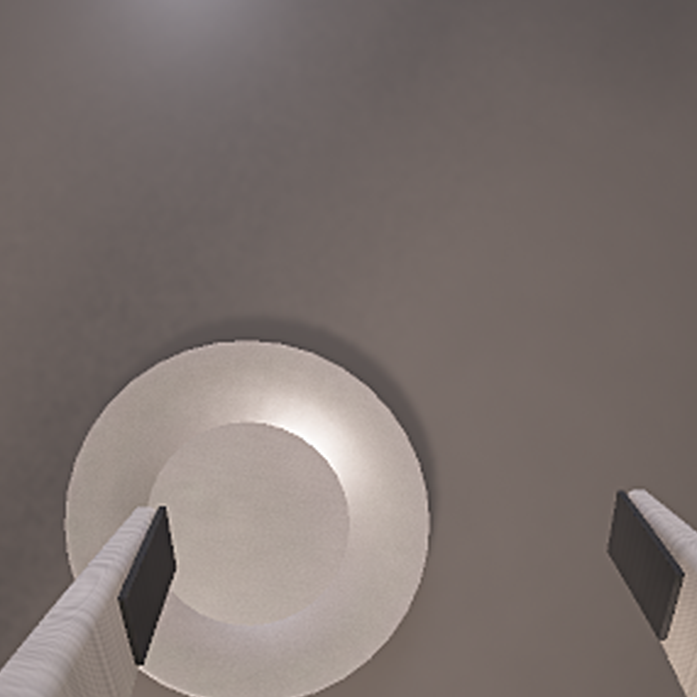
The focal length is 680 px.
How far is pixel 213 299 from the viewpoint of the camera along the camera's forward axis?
1.233ft

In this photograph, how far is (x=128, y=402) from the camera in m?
0.34

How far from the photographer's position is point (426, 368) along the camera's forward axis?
39.4cm

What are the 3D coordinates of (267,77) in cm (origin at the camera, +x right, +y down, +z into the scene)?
(-5.1, -17.4, 41.1)

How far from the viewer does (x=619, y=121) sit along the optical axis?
0.47 m

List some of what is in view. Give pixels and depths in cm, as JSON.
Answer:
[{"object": "plate", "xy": [260, 517], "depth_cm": 35.4}]

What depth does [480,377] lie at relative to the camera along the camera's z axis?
40.0 centimetres

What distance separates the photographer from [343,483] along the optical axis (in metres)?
0.37

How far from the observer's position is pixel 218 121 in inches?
15.67

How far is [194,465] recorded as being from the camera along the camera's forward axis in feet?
1.15
